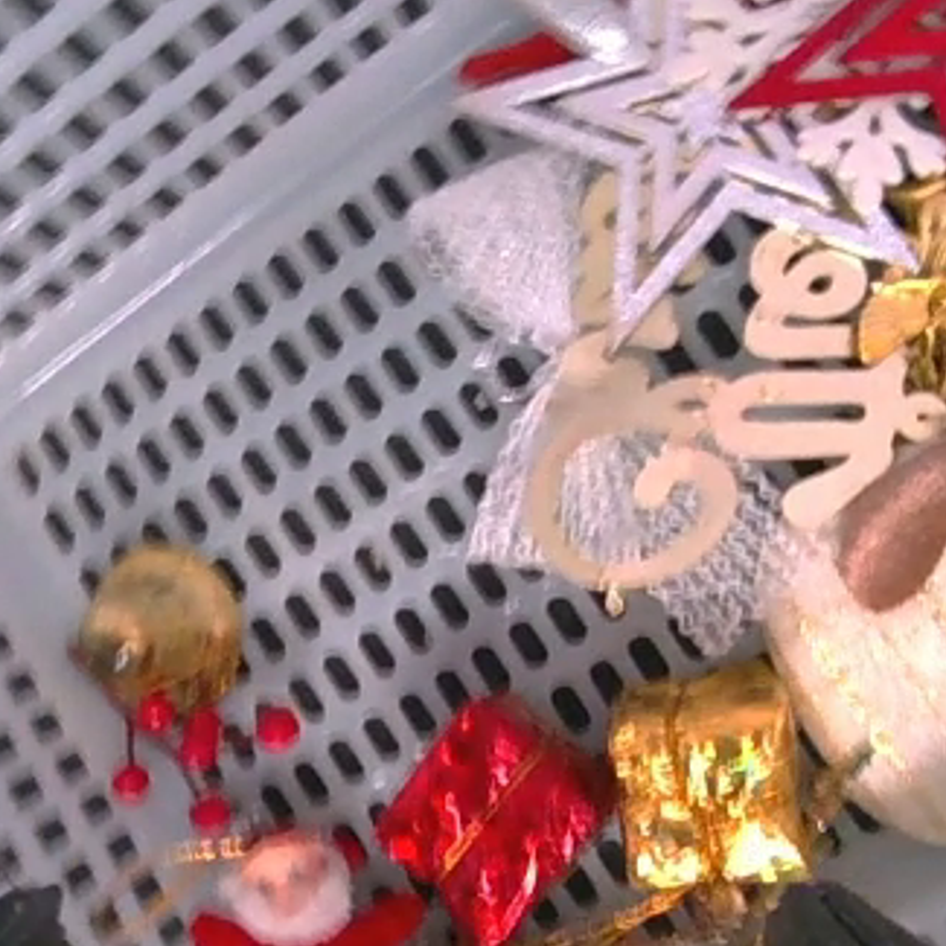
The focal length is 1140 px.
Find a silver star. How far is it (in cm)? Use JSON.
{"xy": [641, 114], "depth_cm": 21.7}
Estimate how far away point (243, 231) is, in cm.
24.6
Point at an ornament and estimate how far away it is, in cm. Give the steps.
Pixel: (505, 804)
Edges: (436, 884), (556, 738)
Apparent size = √((556 − 436)² + (884 − 738)²) = 189 px
Real size ≈ 3.4 cm
Depth = focal length × real size / apparent size = 1140 × 3.4 / 189 = 20.5 cm
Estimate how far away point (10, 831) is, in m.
0.223
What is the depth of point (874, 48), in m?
0.205
